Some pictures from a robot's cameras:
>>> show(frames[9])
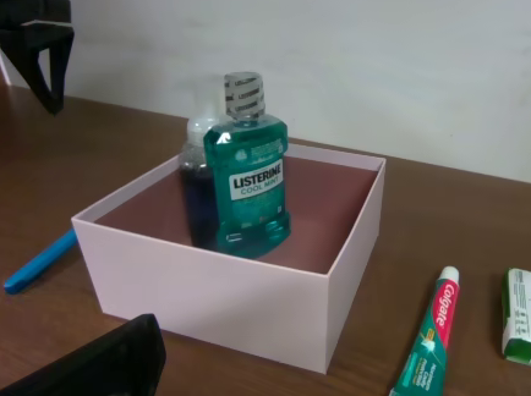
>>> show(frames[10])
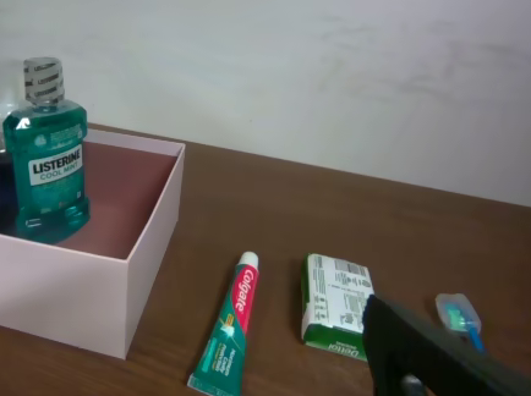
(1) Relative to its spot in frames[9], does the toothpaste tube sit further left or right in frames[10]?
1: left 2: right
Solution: 1: left
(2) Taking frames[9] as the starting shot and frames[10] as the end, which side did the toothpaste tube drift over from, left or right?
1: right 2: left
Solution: 1: right
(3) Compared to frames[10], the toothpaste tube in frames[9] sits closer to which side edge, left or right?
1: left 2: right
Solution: 2: right
